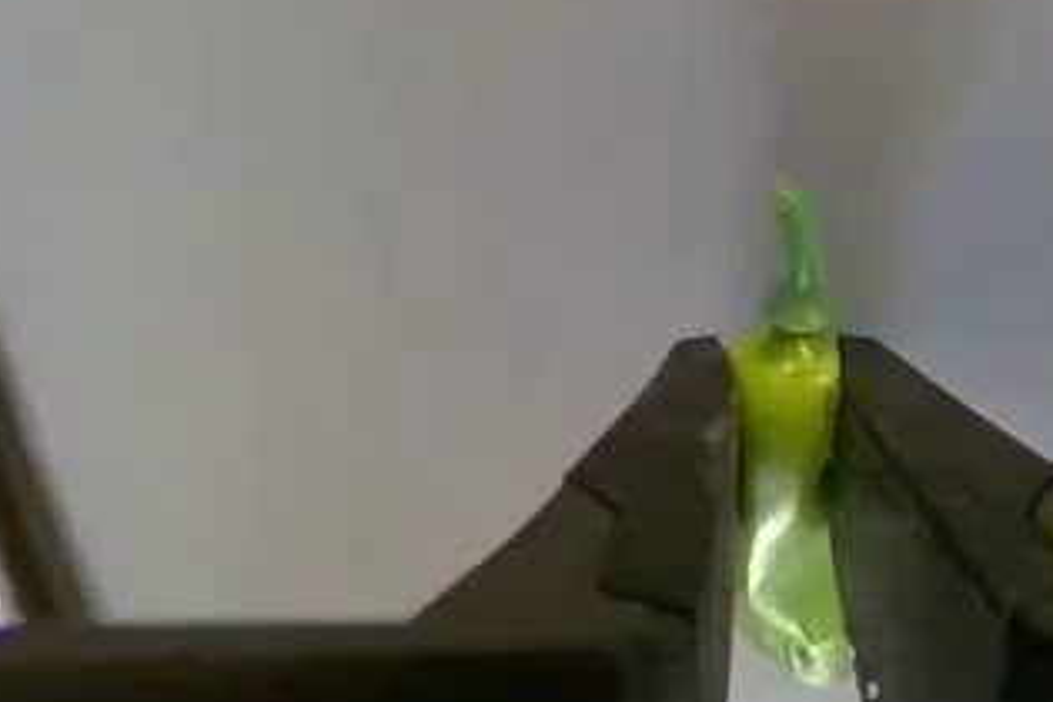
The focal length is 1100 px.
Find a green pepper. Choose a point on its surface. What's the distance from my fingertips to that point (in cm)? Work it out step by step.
Where the fingertips would meet: pixel (775, 393), depth ≈ 10.9 cm
Green pepper: pixel (783, 359), depth ≈ 10.1 cm
Ahead = object depth - fingertip depth = 10.1 - 10.9 = -0.8 cm
Right of the fingertips ≈ 0.0 cm
Down from the fingertips ≈ -0.5 cm
Distance = √(ahead² + right² + down²) = √((-0.8)² + 0.0² + (-0.5)²) = 0.9 cm
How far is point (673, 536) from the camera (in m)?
0.07
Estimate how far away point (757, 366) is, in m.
0.10
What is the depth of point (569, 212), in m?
0.14
